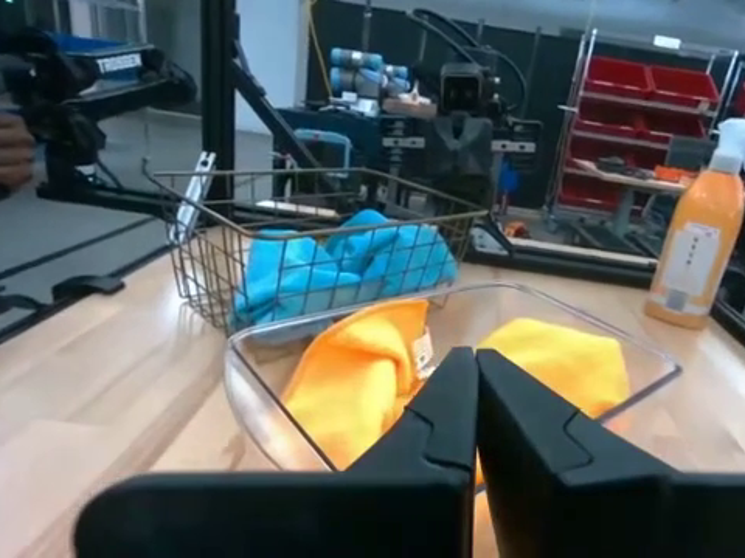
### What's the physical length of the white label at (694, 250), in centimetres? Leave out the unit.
8.1

